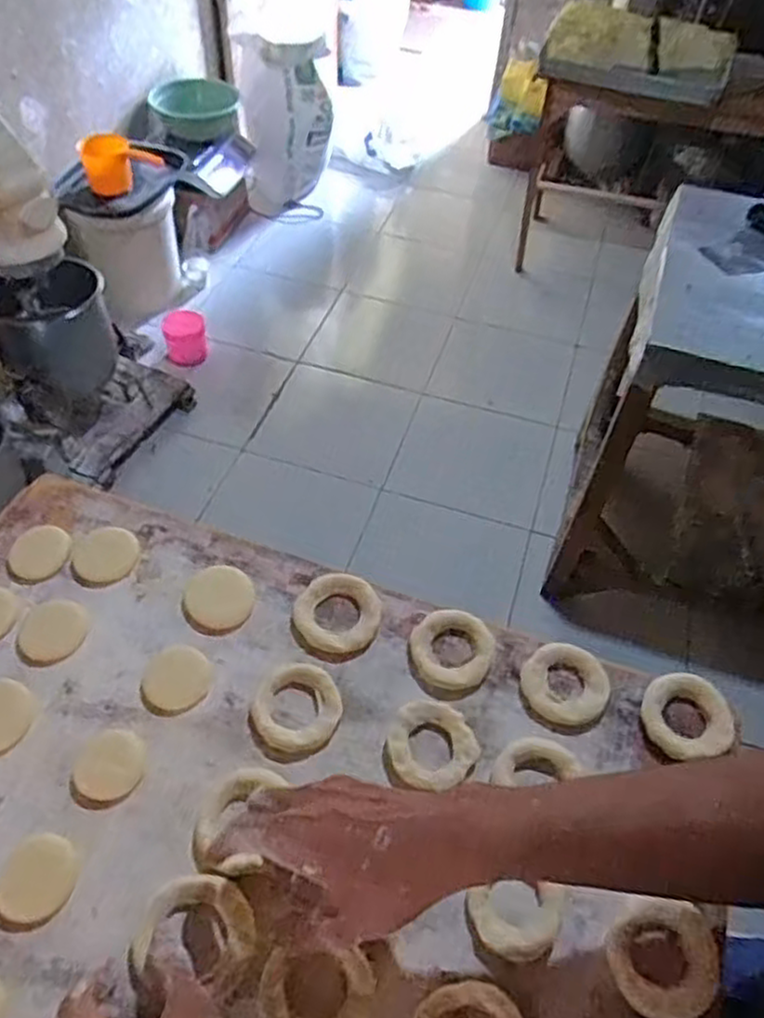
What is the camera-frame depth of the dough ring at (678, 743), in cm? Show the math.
Edge pixels: (639, 717), (735, 717)
Actual span parallel to the image plane ≈ 6.9 cm
Span in pixels = 735 - 639 = 96 px
Focal length ≈ 740 px
Depth = focal length · actual span / span in pixels = 740 · 6.9 / 96 = 53.2 cm
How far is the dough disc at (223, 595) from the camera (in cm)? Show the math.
Edge pixels: (182, 600), (255, 600)
Actual span parallel to the image plane ≈ 5.8 cm
Span in pixels = 255 - 182 = 73 px
Depth = focal length · actual span / span in pixels = 740 · 5.8 / 73 = 58.8 cm
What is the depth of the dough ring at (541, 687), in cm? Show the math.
Edge pixels: (519, 685), (610, 685)
Actual span parallel to the image plane ≈ 6.7 cm
Span in pixels = 610 - 519 = 91 px
Depth = focal length · actual span / span in pixels = 740 · 6.7 / 91 = 54.5 cm
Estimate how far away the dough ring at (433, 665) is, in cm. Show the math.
Edge pixels: (408, 652), (495, 652)
Actual span parallel to the image plane ≈ 6.5 cm
Span in pixels = 495 - 408 = 87 px
Depth = focal length · actual span / span in pixels = 740 · 6.5 / 87 = 55.3 cm
